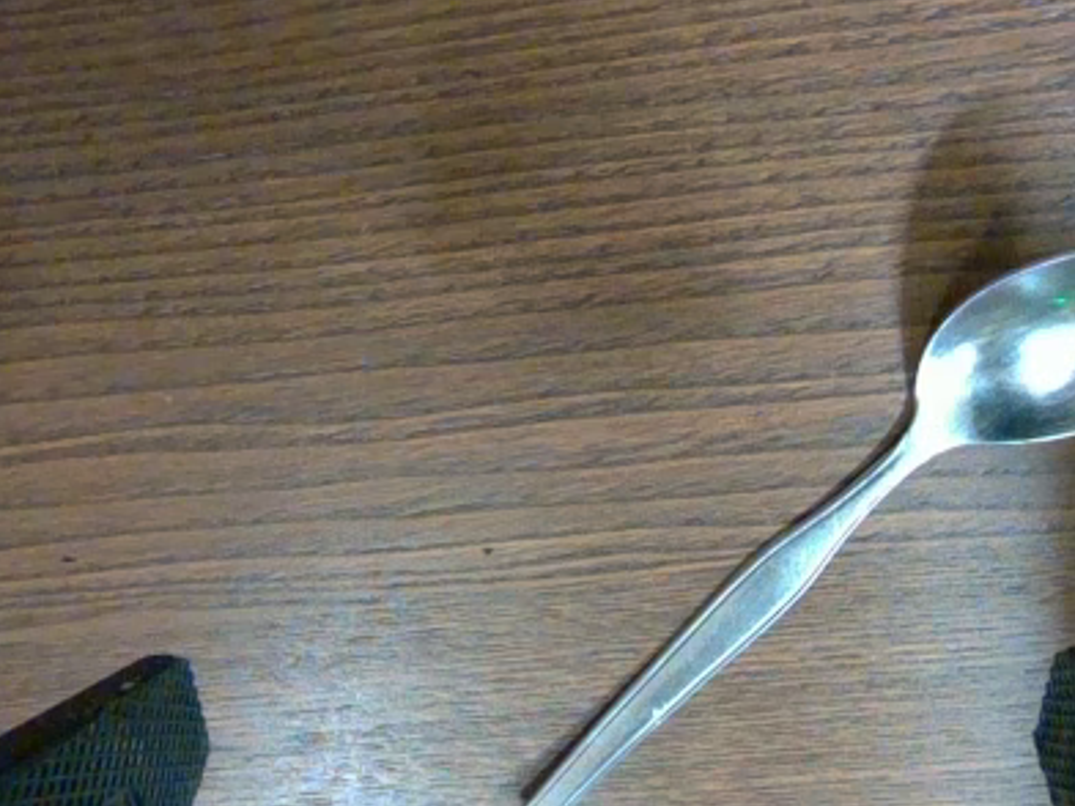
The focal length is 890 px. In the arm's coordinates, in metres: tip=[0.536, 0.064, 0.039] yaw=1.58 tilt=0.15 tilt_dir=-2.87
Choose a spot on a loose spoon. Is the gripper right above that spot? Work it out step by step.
Loose spoon: at (1037, 368)
Going straight down, the gripper lands at: (633, 516)
Gap right in the picture ≈ 0.053 m
Gap up in the picture ≈ 0.029 m
Picture right, in the arm's axes = (cos(yaw), sin(yaw)) = (cos(1.58), sin(1.58)) = (-0.009, 1.000)
Picture up, in the arm's axes = (-sin(yaw), cos(yaw)) = (-1.000, -0.009)
Move = gap right × picture right + gap up × picture up = 0.053 × (-0.009, 1.000) + 0.029 × (-1.000, -0.009) = (-0.029, 0.053) m
New position = tip + move = (0.536, 0.064) + (-0.029, 0.053) = (0.507, 0.117) m
Length of the move = √((-0.029)² + 0.053²) = 0.060 m
Lined up (within 0.02 m)? 0.060 ≥ 0.02, so no
